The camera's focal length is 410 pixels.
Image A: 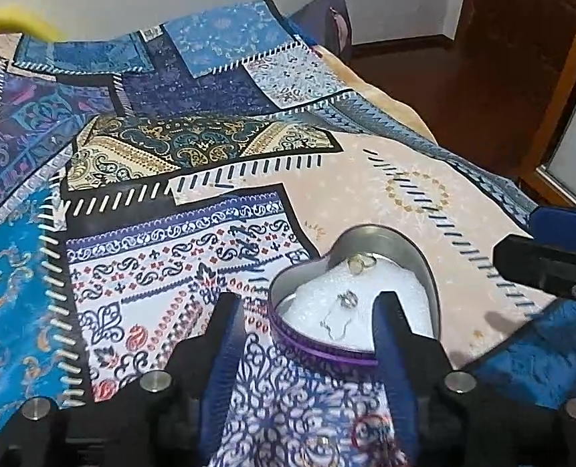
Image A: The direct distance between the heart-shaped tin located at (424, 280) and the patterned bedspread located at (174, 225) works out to 0.171 meters.
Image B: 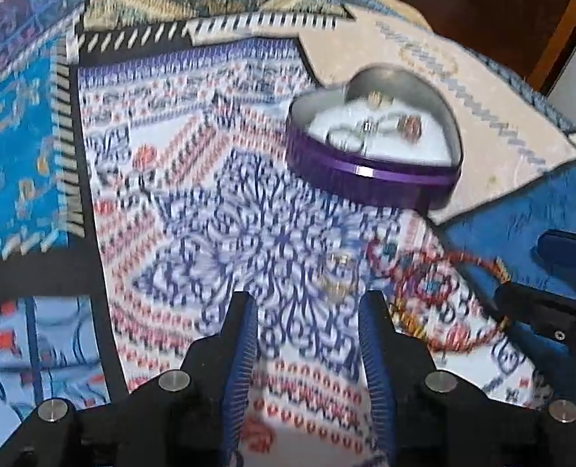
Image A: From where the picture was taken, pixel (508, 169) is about 1.374 meters away.
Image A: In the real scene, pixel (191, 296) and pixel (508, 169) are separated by 1.454 meters, point to point.
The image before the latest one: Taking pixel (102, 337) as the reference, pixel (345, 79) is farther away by 0.388 meters.
